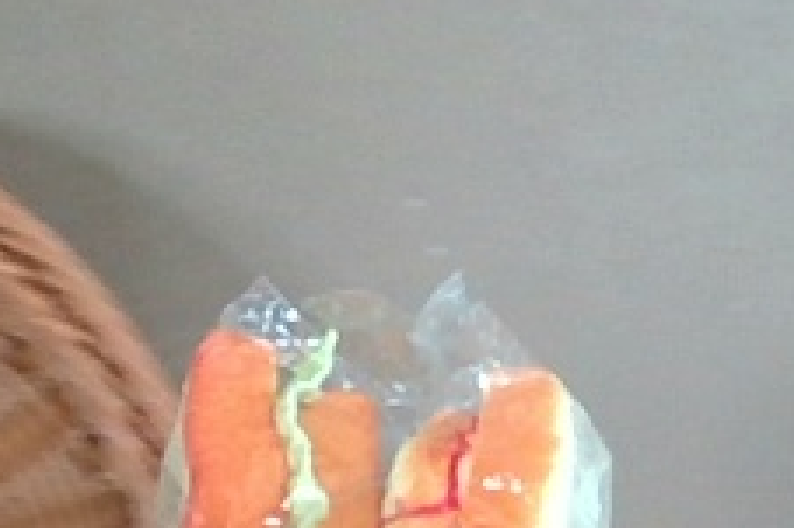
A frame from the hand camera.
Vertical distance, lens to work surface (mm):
374
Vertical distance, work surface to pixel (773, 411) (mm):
0
